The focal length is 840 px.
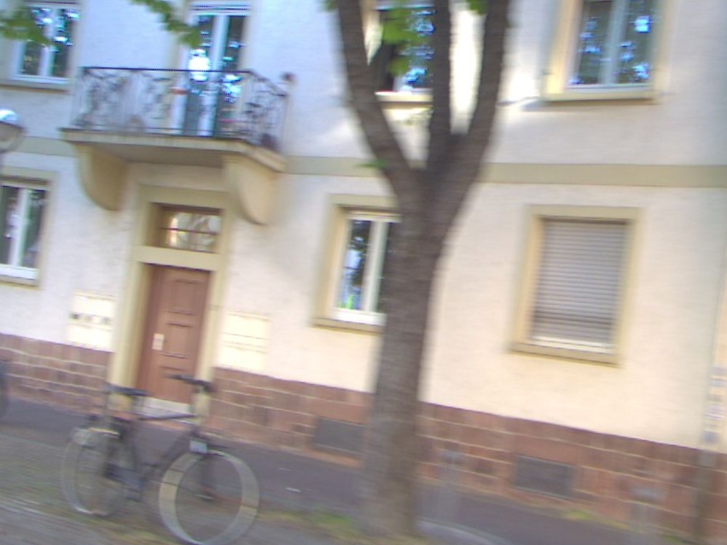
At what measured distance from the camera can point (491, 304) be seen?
10.5m

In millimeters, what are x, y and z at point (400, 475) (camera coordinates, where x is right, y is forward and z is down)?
(308, 6831, 1605)

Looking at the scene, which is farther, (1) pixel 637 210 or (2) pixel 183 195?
(2) pixel 183 195

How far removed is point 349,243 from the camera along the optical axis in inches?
479

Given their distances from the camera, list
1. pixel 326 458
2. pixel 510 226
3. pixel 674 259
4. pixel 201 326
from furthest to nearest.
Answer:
pixel 201 326 → pixel 326 458 → pixel 510 226 → pixel 674 259

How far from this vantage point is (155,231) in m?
13.7

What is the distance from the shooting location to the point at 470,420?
405 inches

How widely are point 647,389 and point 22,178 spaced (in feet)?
34.1

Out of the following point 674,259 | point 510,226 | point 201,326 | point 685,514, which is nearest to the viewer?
point 685,514

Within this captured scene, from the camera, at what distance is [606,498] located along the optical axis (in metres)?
9.12

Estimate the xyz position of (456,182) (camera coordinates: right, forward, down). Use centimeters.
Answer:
(76, 687, -69)

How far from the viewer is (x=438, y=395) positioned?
1067cm

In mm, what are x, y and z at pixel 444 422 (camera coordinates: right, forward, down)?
(1028, 10481, 1822)

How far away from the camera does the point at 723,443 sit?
8.49 metres

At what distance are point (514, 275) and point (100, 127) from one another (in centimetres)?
732

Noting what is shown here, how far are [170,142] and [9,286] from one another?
4.08 meters

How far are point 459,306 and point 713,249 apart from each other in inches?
129

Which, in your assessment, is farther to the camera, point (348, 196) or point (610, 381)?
point (348, 196)

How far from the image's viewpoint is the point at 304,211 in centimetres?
1226

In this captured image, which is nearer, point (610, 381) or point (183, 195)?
point (610, 381)

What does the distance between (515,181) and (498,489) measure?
3.68 meters

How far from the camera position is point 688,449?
28.4ft

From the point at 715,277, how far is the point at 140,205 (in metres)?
8.68
